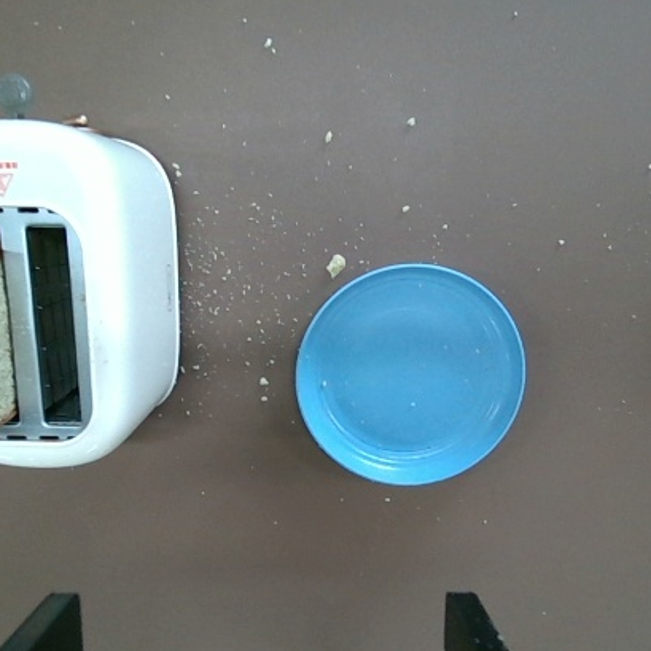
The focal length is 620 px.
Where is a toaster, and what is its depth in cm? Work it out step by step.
Location: (74, 199)
Endpoints: (36, 121), (63, 465)
Apparent size = √((63 - 36)² + (465 - 121)²) = 345 px
True size ≈ 21.6 cm
Distance from the camera = focal length · true size / apparent size = 620 · 21.6 / 345 = 38.8 cm
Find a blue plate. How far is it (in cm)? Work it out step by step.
Location: (411, 370)
Endpoints: (296, 374), (524, 374)
Apparent size = 524 - 296 = 228 px
True size ≈ 19.7 cm
Distance from the camera = focal length · true size / apparent size = 620 · 19.7 / 228 = 53.6 cm
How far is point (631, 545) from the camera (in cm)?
59.4
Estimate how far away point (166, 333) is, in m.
0.487
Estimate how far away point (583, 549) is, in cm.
59.6
